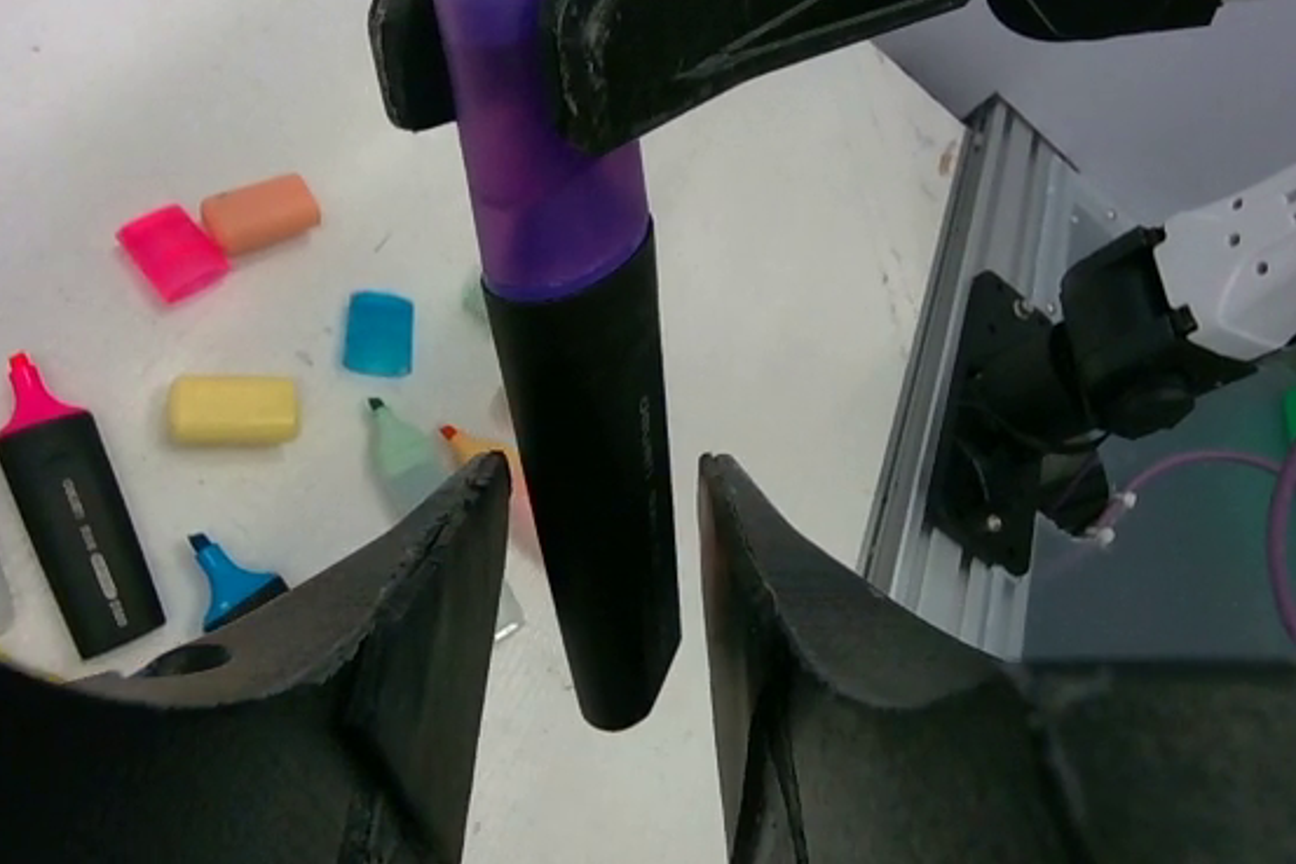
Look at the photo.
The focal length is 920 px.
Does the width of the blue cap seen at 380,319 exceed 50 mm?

No.

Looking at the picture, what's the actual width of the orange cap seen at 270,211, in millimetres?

24 mm.

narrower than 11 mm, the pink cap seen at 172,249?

No.

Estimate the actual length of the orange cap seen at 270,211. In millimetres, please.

41 mm.

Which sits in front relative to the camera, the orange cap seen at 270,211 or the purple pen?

The purple pen.

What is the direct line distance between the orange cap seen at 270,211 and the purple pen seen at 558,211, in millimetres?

291 mm.

